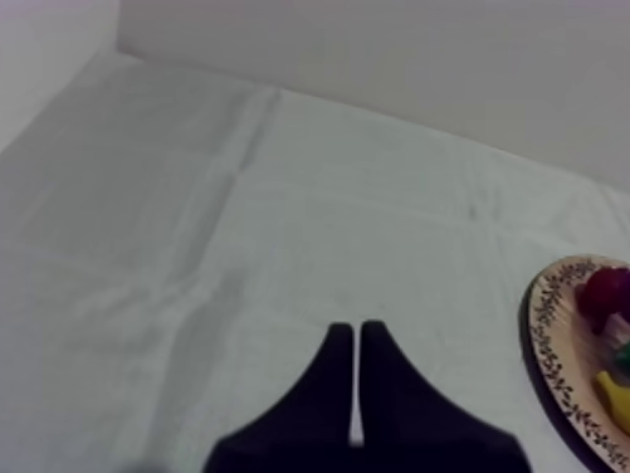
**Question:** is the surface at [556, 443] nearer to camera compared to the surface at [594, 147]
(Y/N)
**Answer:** Y

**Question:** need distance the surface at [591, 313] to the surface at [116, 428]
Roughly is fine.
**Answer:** Just about 435 millimeters.

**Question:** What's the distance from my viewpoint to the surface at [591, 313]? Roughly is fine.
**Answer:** Approximately 429 millimeters.

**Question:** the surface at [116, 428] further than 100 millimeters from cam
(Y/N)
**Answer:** Y

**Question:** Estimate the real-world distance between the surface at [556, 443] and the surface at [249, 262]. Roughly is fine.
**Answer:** Looks like 289 millimeters.

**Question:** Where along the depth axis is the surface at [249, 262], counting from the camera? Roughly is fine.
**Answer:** Depth: 401 millimeters.

